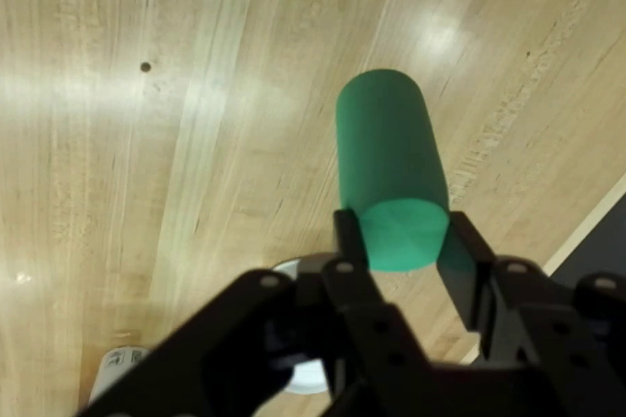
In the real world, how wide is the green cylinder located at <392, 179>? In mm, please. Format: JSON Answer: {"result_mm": 36}
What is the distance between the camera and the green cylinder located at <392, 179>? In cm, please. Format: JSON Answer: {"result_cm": 16.3}
